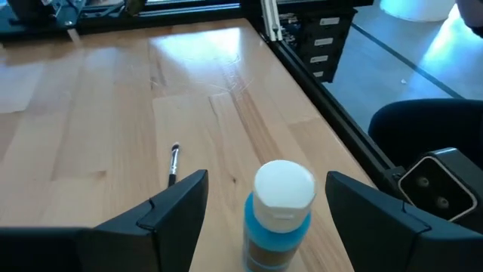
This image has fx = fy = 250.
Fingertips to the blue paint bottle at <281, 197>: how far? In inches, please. ~0.5 inches
